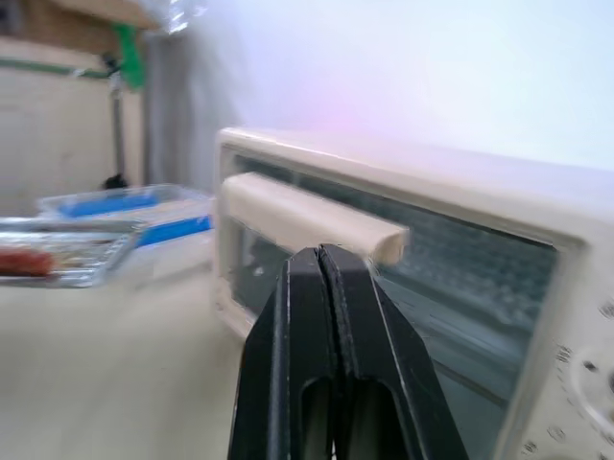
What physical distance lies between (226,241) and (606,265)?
11.04 inches

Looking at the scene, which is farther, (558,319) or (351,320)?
(558,319)

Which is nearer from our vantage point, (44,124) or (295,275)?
(295,275)

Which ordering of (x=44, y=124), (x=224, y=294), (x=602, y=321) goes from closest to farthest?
(x=602, y=321) → (x=224, y=294) → (x=44, y=124)

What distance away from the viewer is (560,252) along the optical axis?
0.178m

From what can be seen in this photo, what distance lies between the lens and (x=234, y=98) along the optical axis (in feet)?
2.636

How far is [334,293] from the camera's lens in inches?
2.84

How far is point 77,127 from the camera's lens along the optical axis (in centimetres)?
88.0

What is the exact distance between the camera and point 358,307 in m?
0.068

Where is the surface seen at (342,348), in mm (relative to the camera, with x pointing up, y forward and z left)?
(-20, 63, -7)

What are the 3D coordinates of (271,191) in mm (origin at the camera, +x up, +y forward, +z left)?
(28, 277, 23)

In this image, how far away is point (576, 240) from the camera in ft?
0.603

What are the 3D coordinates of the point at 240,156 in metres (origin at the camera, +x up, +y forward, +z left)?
(0.065, 0.337, 0.055)

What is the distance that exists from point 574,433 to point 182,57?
0.931 metres

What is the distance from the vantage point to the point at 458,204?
194mm

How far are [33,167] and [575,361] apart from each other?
3.316 ft

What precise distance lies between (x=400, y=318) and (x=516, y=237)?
0.172 metres

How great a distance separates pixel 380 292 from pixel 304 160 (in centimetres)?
21.6

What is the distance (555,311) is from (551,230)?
1.79 inches

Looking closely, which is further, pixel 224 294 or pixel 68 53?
pixel 68 53

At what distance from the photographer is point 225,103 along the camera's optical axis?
81.5 centimetres

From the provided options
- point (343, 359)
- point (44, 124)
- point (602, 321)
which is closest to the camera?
point (343, 359)

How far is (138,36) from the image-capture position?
90.1 centimetres
